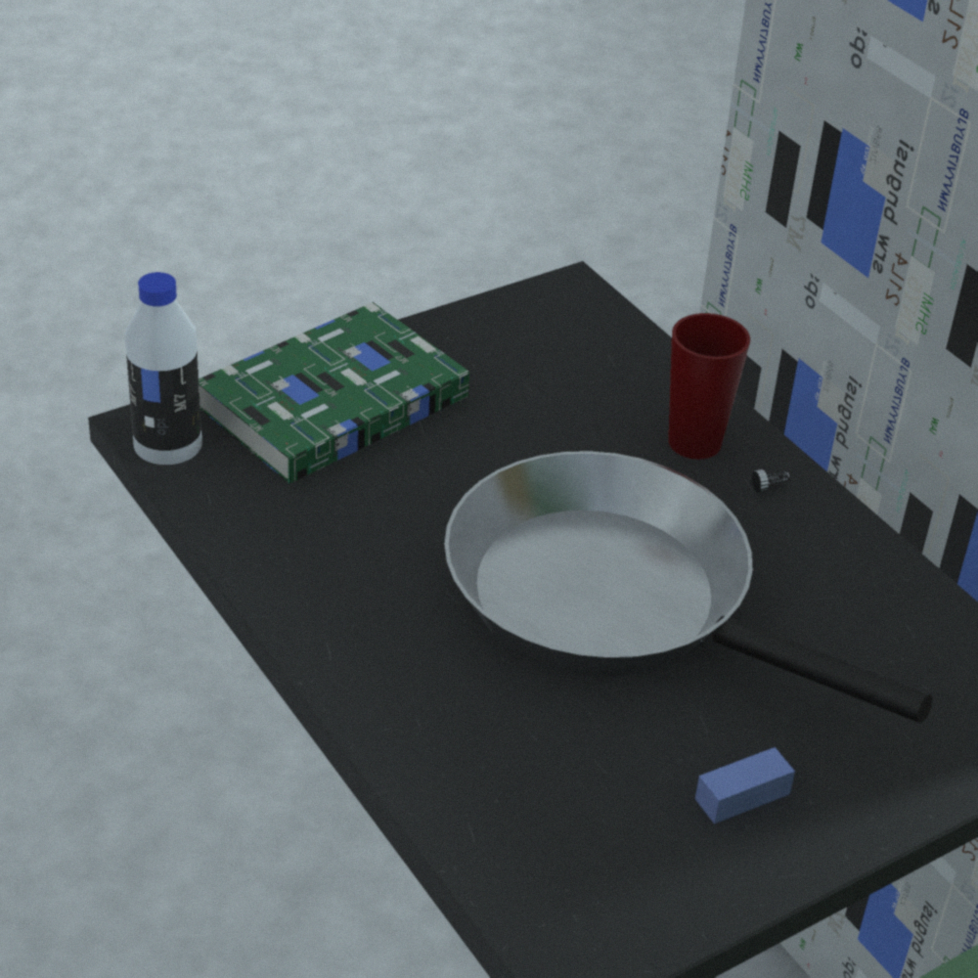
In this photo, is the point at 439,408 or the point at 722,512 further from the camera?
the point at 439,408

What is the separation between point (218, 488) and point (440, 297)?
1.784m

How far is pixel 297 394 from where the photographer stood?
1674 mm

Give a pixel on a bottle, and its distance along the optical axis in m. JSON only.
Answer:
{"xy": [162, 375], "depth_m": 1.575}

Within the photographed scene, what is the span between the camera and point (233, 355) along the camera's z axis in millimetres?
3203

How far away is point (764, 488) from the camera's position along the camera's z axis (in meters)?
1.638

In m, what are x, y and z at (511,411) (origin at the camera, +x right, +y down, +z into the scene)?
(0.020, -0.069, 1.716)

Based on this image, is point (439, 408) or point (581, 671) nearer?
point (581, 671)

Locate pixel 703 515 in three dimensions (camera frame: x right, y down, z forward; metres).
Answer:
(0.174, 0.022, 1.574)

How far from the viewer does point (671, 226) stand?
140.92 inches

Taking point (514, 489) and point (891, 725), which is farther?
point (514, 489)

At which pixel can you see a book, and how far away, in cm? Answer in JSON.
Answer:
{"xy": [332, 390], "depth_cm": 168.1}

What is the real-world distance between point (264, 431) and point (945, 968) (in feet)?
2.725

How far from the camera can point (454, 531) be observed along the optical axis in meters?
1.528

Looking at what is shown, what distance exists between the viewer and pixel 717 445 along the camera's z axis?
1.675 metres

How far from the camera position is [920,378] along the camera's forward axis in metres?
1.798

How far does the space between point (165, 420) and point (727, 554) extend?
1.550 ft

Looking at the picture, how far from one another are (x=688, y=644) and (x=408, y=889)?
104.5cm

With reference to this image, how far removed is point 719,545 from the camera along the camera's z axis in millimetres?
1555
